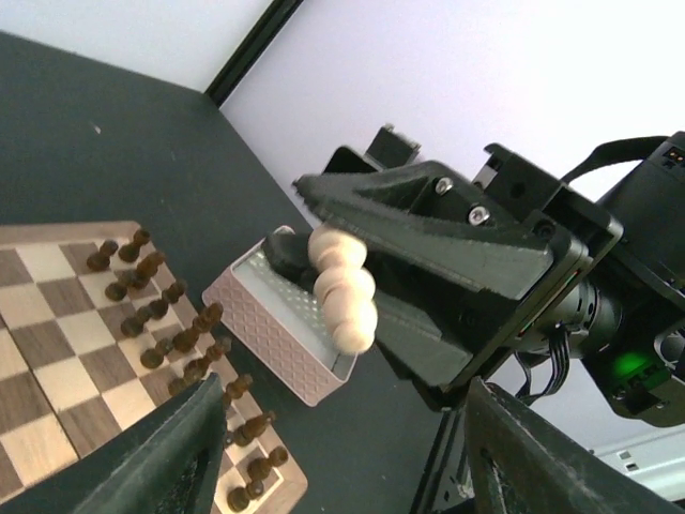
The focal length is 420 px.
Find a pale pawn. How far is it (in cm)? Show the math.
Pixel: (336, 277)
Edges: (314, 286), (374, 280)
Size in the image = √((374 - 314)² + (286 - 280)²) = 60 px
True size ≈ 1.5 cm
Distance from the camera = focal length · true size / size in the image = 420 · 1.5 / 60 = 10.5 cm
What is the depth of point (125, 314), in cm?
32.5
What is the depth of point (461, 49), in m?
0.662
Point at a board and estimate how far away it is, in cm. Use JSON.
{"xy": [77, 386], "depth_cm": 26.5}
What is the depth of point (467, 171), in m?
0.687
